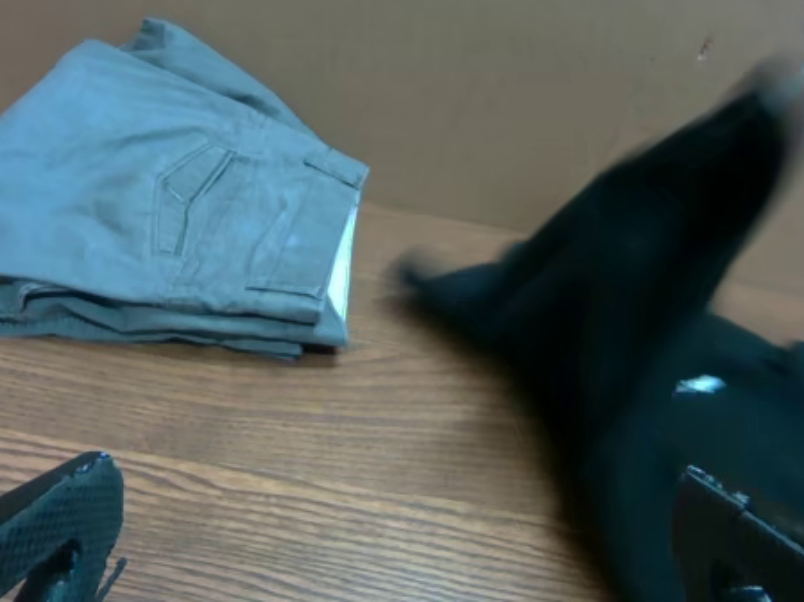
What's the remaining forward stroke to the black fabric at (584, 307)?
21.3 cm in the pointing direction.

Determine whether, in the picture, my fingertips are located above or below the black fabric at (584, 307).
In the picture, the fingertips are below the black fabric at (584, 307).

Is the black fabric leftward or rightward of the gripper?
Should be right.

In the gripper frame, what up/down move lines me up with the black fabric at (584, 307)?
Move the gripper 8.3 cm down.

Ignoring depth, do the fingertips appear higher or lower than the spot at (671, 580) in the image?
The fingertips are higher in the image.

